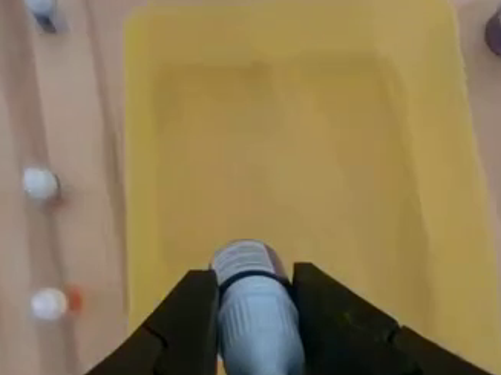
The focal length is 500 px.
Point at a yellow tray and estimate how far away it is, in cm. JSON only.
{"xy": [294, 135], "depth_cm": 32.4}
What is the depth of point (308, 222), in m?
0.315
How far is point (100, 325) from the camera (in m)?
0.308
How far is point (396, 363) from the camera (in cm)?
6.2
